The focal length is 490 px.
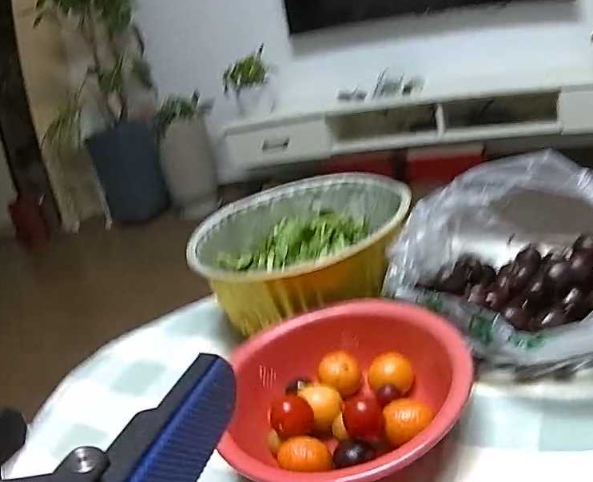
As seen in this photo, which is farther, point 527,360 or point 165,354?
point 165,354

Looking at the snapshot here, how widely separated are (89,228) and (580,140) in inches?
106.75

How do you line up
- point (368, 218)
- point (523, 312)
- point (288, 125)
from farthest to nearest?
point (288, 125) > point (368, 218) > point (523, 312)

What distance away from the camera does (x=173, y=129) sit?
225.5 centimetres

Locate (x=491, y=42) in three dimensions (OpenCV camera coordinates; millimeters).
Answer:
(822, -878, 1896)

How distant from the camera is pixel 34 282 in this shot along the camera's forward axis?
7.469 feet

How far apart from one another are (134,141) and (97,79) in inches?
16.82

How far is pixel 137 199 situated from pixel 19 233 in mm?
1031

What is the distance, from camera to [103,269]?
2.177 meters

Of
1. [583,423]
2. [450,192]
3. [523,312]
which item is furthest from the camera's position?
[450,192]

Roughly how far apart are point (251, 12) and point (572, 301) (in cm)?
226.7

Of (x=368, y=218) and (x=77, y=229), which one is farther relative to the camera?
(x=77, y=229)

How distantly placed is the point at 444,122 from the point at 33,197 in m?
2.521

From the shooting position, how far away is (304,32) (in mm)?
2165

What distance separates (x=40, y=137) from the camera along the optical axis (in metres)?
2.696

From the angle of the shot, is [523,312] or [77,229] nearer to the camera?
[523,312]

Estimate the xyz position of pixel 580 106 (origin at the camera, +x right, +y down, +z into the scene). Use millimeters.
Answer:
(1057, -517, 1580)

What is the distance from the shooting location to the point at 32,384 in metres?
1.460

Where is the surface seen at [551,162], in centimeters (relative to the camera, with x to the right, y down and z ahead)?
(20.6, -6.5, 35.8)

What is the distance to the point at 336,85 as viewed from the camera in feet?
7.364

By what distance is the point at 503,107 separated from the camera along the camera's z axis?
6.288 feet

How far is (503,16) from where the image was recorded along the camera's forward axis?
182.6cm

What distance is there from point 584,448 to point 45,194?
3.279 m
